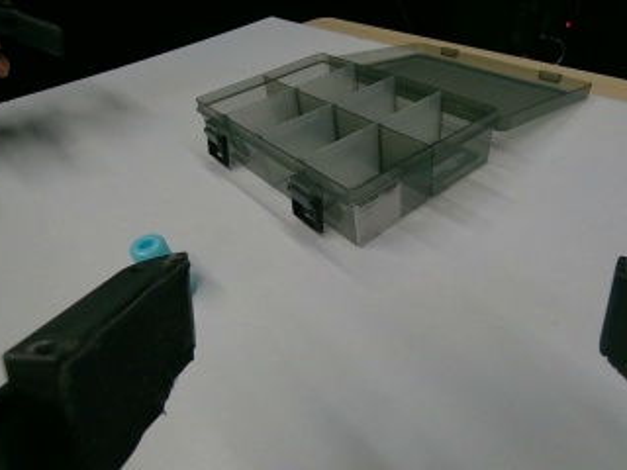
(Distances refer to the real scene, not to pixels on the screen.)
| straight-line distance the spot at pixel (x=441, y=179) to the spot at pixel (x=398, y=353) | 5in. |
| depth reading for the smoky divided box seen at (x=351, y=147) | 11in. |
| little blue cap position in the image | (x=149, y=245) |
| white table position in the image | (x=486, y=324) |
